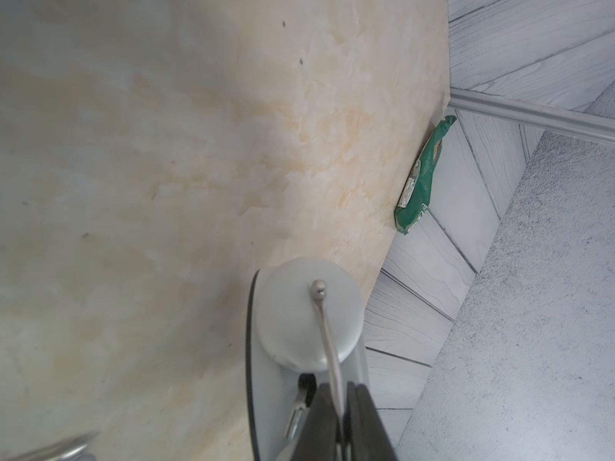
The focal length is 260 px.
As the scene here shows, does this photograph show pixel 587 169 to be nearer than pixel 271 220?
No

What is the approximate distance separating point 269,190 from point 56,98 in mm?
115

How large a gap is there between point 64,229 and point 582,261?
32.01 inches

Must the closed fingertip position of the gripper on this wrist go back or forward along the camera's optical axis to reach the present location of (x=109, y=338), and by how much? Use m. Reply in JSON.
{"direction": "forward", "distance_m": 0.045}

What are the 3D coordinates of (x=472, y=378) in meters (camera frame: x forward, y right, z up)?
(0.606, 0.422, -0.354)

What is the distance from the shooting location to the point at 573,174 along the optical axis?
0.521 m

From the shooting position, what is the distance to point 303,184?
0.752 ft

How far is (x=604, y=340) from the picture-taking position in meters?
0.486

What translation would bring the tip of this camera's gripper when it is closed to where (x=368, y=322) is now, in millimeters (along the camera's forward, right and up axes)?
(585, 159, -180)

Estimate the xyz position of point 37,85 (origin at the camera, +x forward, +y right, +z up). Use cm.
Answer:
(8.9, -8.2, 4.1)

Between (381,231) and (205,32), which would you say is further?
(381,231)

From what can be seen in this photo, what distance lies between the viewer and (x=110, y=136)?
0.108m

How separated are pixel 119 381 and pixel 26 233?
94mm

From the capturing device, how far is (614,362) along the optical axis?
476 millimetres

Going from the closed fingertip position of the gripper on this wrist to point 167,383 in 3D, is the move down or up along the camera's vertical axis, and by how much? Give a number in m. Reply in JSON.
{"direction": "down", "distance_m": 0.044}

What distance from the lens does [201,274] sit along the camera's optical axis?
0.171 m

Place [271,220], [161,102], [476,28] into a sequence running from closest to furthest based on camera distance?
[161,102] < [271,220] < [476,28]

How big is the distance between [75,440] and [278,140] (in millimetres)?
194

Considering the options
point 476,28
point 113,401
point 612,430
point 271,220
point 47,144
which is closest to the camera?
point 47,144

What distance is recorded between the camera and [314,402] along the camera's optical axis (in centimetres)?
7.8

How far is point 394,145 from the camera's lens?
391 millimetres

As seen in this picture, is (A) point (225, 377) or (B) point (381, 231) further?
(B) point (381, 231)

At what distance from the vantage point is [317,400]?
0.260 feet

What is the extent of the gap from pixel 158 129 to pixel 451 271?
2.189 feet

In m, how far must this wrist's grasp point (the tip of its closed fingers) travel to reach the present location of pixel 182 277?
0.110

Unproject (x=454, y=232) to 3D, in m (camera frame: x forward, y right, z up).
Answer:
(0.602, 0.365, -0.006)

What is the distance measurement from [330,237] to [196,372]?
18.8 centimetres
